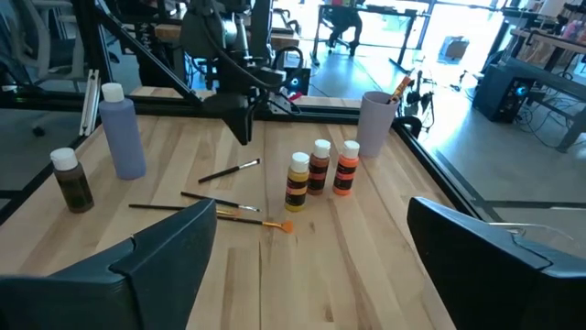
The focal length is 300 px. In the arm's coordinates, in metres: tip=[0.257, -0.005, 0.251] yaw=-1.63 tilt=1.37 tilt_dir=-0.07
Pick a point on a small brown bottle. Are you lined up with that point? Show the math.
Small brown bottle: at (68, 170)
Spot straight below the gripper: below the picture
Error right in the picture ≈ -0.313 m
Error up in the picture ≈ 0.256 m
Picture right, in the arm's axes = (cos(yaw), sin(yaw)) = (cos(-1.63), sin(-1.63)) = (-0.059, -0.998)
Picture up, in the arm's axes = (-sin(yaw), cos(yaw)) = (0.998, -0.059)
Move = error right × picture right + error up × picture up = -0.313 × (-0.059, -0.998) + 0.256 × (0.998, -0.059) = (0.274, 0.297) m
Target = tip + move = (0.257, -0.005) + (0.274, 0.297) = (0.531, 0.292) m
Distance to move = √(0.274² + 0.297²) = 0.404 m
Lined up (within 0.02 m)? 0.404 ≥ 0.02, so no
